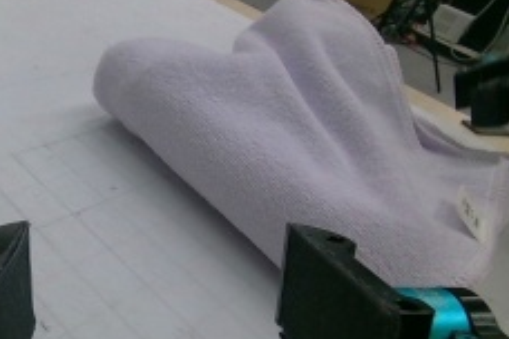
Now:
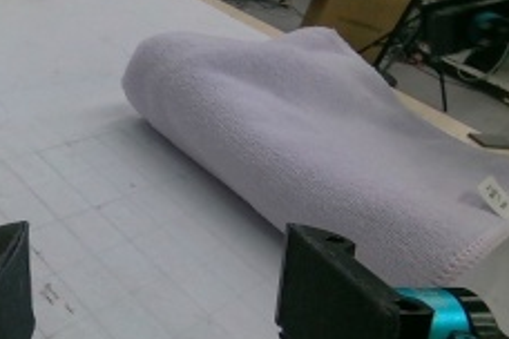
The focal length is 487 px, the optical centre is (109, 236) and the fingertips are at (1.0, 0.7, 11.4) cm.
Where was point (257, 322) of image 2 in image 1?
[243, 333]
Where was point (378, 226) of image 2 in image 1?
[367, 230]
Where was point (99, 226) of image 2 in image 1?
[78, 234]
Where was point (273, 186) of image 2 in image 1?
[254, 191]
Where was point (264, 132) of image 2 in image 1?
[242, 134]
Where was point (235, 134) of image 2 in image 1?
[213, 136]
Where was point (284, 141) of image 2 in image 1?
[263, 144]
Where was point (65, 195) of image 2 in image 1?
[43, 201]
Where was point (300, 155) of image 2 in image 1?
[279, 157]
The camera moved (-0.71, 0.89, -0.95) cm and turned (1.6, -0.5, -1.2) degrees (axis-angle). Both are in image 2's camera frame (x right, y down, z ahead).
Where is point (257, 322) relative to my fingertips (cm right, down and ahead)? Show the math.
Match in image 1: (243, 333)
Lens distortion: small
With the camera's turn undone = (243, 333) rotated by (-1.6, 0.5, 1.2) degrees = (246, 350)
Parallax in y = 350 - 322 = 28 px
Pixels from centre = 350 - 236 = 114 px
Depth = (focal length · move down - pixels from centre · move ahead) / parallax = (487 · 0.89 - 114 · (-0.95)) / 28 = (433.43 - (-108.3)) / 28 = 541.73 / 28 = 19.3 cm
Right of the camera = (x - centre x) · depth / focal length = (257 - 109) · 19.3 / 487 = 5.9 cm
Down from the camera = (y - centre y) · depth / focal length = (322 - 236) · 19.3 / 487 = 3.4 cm
Offset = (right, down, depth) - fingertips = (5.9, 3.4, 19.3) - (1.0, 0.7, 11.4) = (4.9, 2.7, 7.9) cm
If I closed now, would that point be between the fingertips? no
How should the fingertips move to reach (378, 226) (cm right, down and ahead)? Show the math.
Match in image 1: (367, 230)
Lens distortion: small
With the camera's turn undone = (367, 230) rotated by (-1.6, 0.5, 1.2) degrees = (372, 249)
Parallax in y = 249 - 226 = 23 px
Pixels from centre = 249 - 236 = 13 px
Depth = (focal length · move down - pixels from centre · move ahead) / parallax = (487 · 0.89 - 13 · (-0.95)) / 23 = (433.43 - (-12.35)) / 23 = 445.78 / 23 = 19.4 cm
Right of the camera = (x - centre x) · depth / focal length = (378 - 109) · 19.4 / 487 = 10.7 cm
Down from the camera = (y - centre y) · depth / focal length = (226 - 236) · 19.4 / 487 = -0.4 cm
Offset = (right, down, depth) - fingertips = (10.7, -0.4, 19.4) - (1.0, 0.7, 11.4) = (9.7, -1.1, 8.0) cm
If I closed now, would that point be between the fingertips? no
